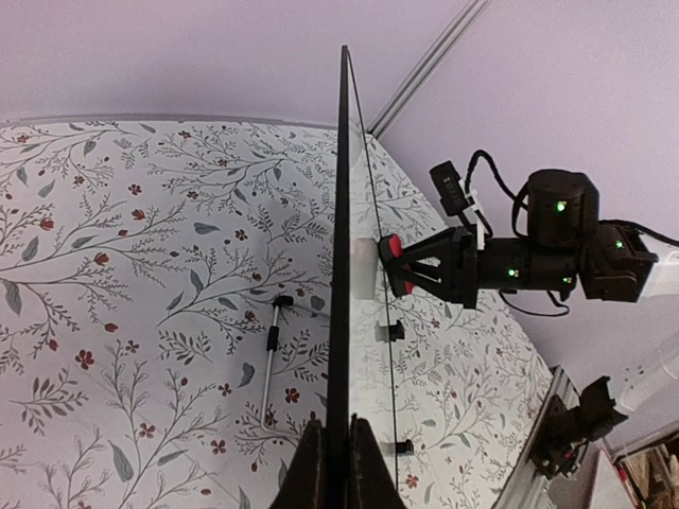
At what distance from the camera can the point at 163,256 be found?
350 millimetres

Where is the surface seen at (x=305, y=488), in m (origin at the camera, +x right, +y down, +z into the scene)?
(-0.006, 0.047, 0.061)

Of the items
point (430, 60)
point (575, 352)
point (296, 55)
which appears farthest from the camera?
point (430, 60)

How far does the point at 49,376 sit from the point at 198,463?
14.2 cm

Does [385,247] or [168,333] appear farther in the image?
[385,247]

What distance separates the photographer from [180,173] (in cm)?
43.3

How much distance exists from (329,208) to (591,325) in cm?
60.9

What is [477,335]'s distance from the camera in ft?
1.885

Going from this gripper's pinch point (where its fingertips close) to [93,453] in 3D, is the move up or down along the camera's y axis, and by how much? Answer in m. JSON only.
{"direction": "down", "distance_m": 0.104}

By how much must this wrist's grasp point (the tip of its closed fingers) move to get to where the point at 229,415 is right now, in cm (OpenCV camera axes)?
(-9.5, 9.5, 19.5)

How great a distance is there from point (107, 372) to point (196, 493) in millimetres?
123

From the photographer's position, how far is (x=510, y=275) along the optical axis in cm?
33.5

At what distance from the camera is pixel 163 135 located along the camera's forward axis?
45.8cm

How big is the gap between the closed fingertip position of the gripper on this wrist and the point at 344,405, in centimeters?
1.0

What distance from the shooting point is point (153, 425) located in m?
0.245

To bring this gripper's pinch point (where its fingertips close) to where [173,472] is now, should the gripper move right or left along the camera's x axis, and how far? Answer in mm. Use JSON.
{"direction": "left", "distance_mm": 130}

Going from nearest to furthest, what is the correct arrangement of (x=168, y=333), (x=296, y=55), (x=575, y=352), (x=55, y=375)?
1. (x=55, y=375)
2. (x=168, y=333)
3. (x=296, y=55)
4. (x=575, y=352)

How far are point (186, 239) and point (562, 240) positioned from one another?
1.278 feet

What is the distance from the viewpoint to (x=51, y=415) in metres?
0.200

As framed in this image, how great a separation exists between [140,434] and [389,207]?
555mm

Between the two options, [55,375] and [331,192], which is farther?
[331,192]

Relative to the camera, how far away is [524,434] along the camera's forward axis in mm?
481

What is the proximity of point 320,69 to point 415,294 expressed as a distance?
443mm

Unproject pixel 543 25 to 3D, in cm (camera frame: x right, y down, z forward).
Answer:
(44.0, -47.6, 58.0)

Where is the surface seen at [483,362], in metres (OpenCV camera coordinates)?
(0.239, 0.183, 0.538)

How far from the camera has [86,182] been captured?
0.341m

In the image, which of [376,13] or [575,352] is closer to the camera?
[376,13]
